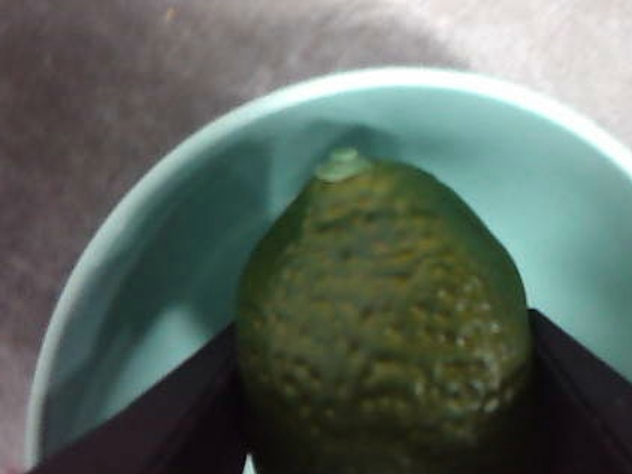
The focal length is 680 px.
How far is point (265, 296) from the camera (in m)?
0.09
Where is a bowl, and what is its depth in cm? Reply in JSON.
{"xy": [613, 260], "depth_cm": 13.9}
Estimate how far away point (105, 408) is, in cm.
12.1
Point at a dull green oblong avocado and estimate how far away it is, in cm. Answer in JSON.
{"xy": [384, 350], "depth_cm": 8.4}
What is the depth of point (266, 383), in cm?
9.0
